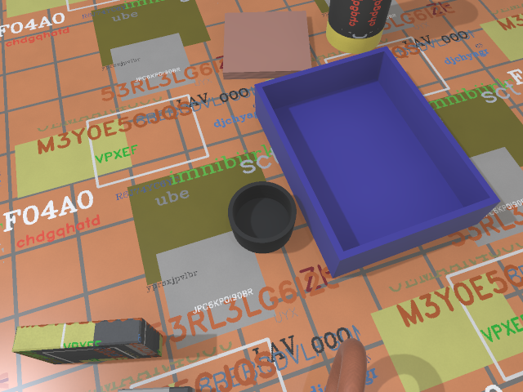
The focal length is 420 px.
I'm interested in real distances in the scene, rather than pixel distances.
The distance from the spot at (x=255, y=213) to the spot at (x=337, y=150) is 7 cm.
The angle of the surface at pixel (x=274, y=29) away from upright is 90 degrees.
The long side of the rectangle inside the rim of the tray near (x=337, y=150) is 13 cm.
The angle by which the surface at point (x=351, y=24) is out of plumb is 0 degrees.
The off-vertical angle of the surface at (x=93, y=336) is 90 degrees.
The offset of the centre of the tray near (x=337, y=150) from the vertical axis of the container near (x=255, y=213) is 8 cm.
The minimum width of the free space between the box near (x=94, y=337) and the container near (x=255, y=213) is 7 cm.
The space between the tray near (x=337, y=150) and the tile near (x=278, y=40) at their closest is 2 cm.
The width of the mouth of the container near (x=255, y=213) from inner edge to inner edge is 4 cm.
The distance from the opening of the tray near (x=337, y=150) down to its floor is 3 cm.
